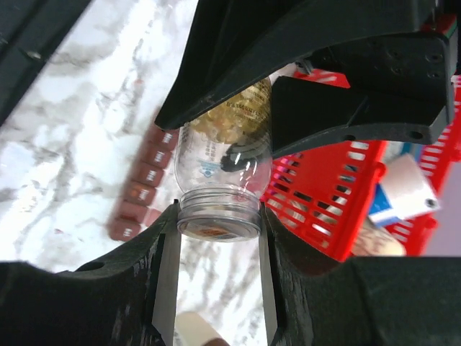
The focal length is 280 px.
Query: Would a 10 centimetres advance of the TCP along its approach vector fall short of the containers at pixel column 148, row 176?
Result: Yep.
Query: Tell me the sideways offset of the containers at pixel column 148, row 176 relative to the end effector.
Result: Roughly 0.110 metres left.
